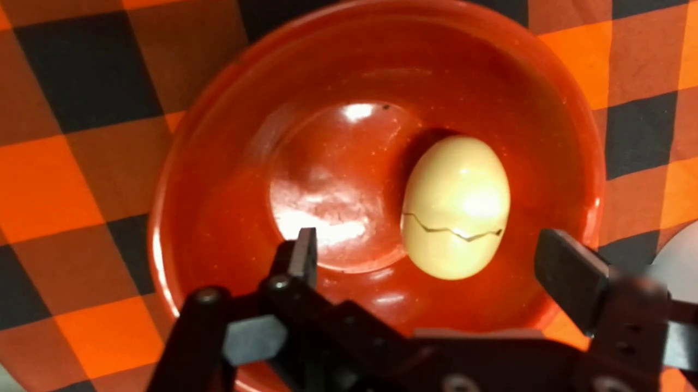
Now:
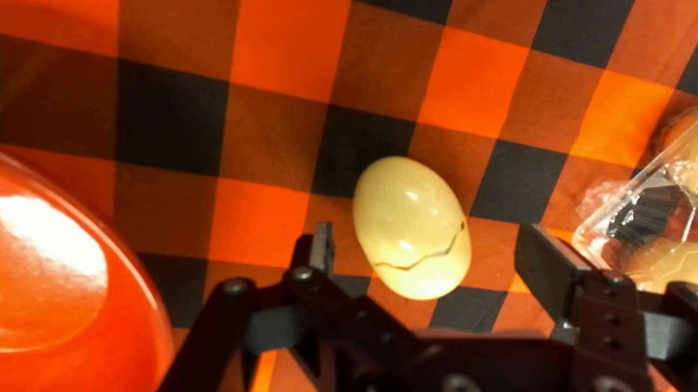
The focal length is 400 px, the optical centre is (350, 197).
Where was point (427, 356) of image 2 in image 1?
on the gripper
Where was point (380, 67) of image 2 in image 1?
out of view
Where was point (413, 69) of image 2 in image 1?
out of view
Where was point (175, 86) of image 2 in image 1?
out of view
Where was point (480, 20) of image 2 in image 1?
out of view
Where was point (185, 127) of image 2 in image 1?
out of view
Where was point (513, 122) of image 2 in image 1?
out of view
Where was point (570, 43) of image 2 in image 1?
out of view
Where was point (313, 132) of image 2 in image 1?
out of view
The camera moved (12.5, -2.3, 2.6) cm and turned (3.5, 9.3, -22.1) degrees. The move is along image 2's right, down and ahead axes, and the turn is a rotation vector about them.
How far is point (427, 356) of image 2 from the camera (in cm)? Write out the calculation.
Same point in image 1: it moves with the camera, so can't triangulate
Depth ~ 8.0 cm
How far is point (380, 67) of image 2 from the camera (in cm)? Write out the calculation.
Same point in image 1: out of view, so can't triangulate
Depth ~ 16.4 cm
